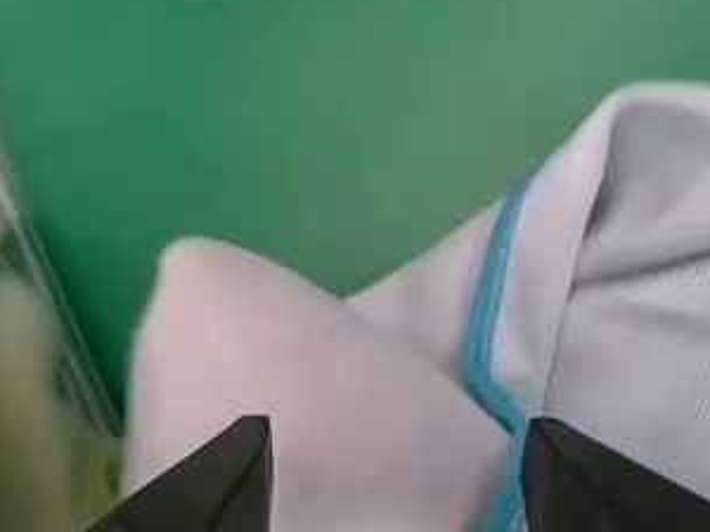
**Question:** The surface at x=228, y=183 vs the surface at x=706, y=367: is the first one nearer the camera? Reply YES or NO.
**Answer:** NO

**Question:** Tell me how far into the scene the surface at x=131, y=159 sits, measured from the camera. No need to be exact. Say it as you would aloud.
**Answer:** Two hundred eighteen millimetres

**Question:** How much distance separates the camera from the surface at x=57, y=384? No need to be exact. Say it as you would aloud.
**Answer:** One hundred eighty-five millimetres

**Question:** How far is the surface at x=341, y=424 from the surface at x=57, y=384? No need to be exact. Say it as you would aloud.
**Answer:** Ninety millimetres

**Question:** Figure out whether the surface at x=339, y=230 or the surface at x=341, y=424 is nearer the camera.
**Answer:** The surface at x=341, y=424

